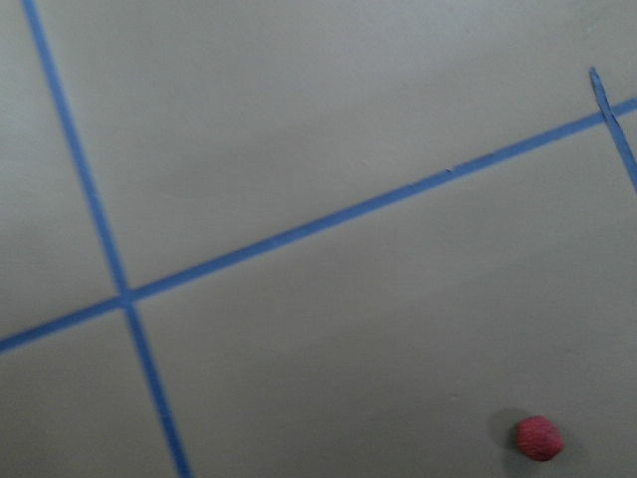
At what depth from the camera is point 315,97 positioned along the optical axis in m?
0.367

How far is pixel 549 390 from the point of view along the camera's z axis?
348mm

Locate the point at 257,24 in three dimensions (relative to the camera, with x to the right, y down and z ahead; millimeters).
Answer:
(-50, -175, 373)

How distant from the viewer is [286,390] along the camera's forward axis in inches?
13.69

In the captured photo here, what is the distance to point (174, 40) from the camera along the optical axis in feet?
1.220

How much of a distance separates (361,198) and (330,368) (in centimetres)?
13.2

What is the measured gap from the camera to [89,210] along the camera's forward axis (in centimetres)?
36.0

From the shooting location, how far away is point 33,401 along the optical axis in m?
0.347

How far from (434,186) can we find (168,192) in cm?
20.7

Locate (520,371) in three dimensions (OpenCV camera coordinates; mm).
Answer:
(152, 98, 349)

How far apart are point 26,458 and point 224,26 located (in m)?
0.366

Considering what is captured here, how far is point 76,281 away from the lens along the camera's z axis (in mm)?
355

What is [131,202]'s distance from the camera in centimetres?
36.1

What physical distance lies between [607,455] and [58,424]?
412mm

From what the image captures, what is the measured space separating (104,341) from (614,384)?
0.388m

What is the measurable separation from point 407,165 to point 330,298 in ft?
0.391

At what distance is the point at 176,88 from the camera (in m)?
0.368

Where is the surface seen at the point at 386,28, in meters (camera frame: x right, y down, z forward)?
(0.054, -0.172, 0.372)
